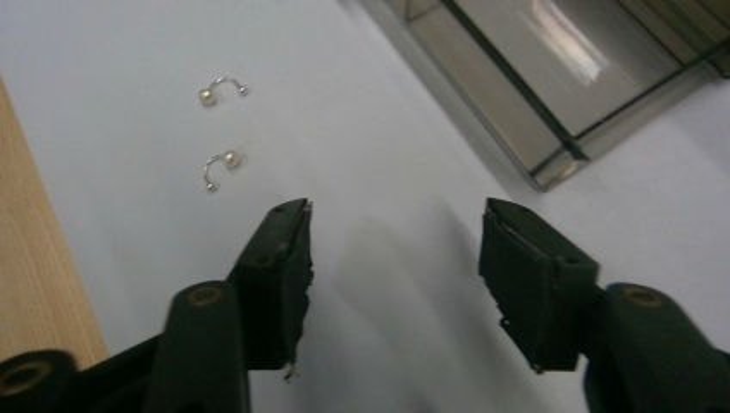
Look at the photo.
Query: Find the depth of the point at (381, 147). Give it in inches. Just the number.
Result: 5.1
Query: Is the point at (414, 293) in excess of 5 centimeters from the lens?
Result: yes
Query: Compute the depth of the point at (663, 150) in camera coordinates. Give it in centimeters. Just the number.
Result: 12.4
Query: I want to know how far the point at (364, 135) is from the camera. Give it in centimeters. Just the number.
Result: 13.2
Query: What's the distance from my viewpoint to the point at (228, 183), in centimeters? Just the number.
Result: 13.1
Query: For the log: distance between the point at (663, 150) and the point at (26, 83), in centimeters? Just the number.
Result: 23.5
